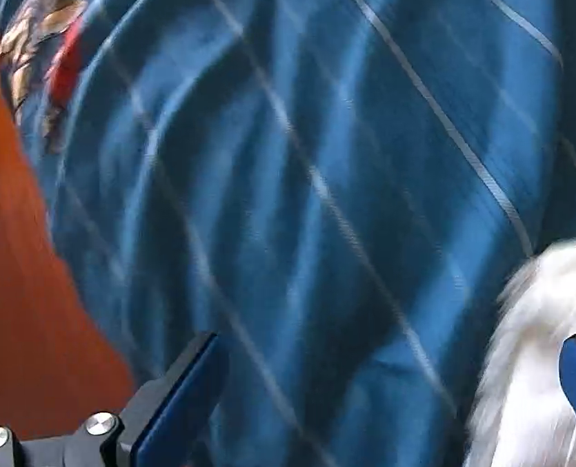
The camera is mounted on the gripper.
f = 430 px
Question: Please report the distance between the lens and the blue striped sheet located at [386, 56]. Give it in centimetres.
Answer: 19

